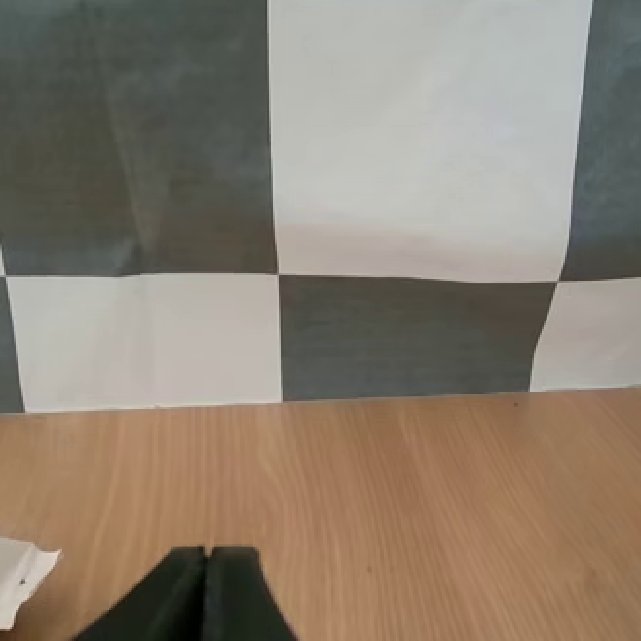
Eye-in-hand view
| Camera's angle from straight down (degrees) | 66 degrees |
